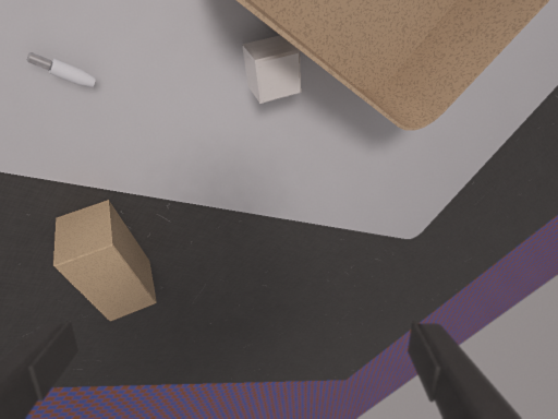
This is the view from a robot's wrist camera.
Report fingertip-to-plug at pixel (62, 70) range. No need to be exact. 18 centimetres.
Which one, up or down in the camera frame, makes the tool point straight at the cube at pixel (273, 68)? Up.
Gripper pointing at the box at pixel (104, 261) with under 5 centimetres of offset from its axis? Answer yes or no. No.
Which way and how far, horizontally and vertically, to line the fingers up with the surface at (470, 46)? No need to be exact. 14 centimetres to the right and 8 centimetres up.
